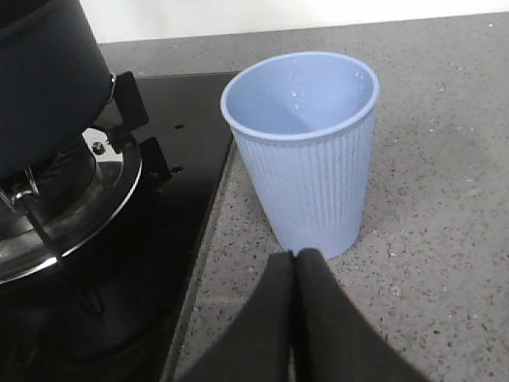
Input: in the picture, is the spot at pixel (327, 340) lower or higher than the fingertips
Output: Lower
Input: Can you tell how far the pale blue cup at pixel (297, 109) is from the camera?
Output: Around 30 centimetres
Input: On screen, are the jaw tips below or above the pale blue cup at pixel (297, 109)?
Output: Below
